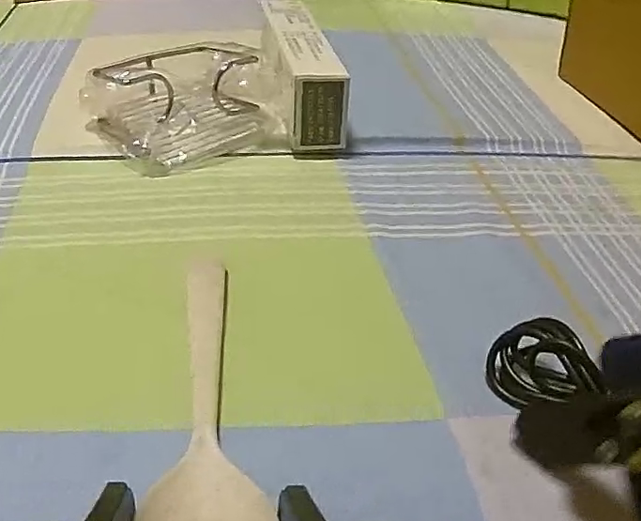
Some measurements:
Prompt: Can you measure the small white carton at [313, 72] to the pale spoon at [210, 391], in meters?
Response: 0.173 m.

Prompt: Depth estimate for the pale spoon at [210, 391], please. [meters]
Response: 0.199 m.

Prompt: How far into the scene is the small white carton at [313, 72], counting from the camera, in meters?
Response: 0.316 m.

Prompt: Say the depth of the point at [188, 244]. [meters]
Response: 0.267 m.

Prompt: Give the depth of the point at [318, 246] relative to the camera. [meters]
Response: 0.273 m.

